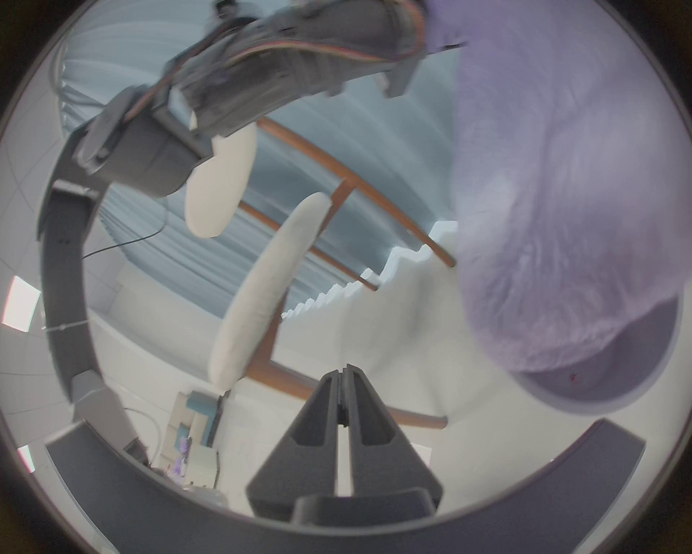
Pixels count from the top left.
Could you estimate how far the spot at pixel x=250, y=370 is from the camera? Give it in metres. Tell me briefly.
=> I'd estimate 0.156 m.
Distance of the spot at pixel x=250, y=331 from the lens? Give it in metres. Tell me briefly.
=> The spot at pixel x=250, y=331 sits about 0.155 m away.
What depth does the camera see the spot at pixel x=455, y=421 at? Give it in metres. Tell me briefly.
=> 0.265 m.
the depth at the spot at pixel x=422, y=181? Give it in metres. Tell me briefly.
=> About 0.465 m.
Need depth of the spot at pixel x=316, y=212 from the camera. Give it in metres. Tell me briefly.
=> Maybe 0.256 m.
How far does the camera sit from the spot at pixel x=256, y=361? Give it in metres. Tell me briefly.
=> The depth is 0.163 m.
